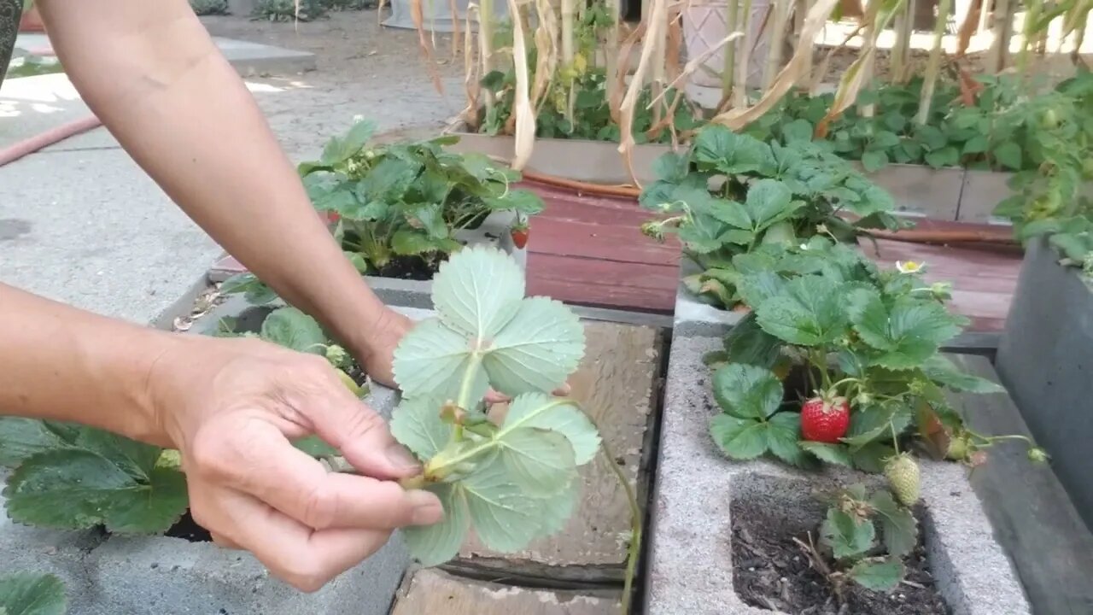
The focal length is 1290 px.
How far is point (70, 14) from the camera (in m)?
0.712
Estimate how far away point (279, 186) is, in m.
0.724
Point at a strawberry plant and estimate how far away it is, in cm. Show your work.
Location: (840, 365)
Endpoints: (742, 322), (1041, 453)
Apparent size = √((1041 − 742)² + (453 − 322)²) = 326 px
Physical size ≈ 19.6 cm
Depth = focal length × physical size / apparent size = 1290 × 19.6 / 326 = 77.6 cm
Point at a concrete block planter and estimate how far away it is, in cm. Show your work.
Location: (791, 494)
Endpoints: (659, 482), (1017, 576)
Apparent size = √((1017 − 659)² + (576 − 482)²) = 370 px
Physical size ≈ 20.7 cm
Depth = focal length × physical size / apparent size = 1290 × 20.7 / 370 = 72.2 cm
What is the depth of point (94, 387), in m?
0.598
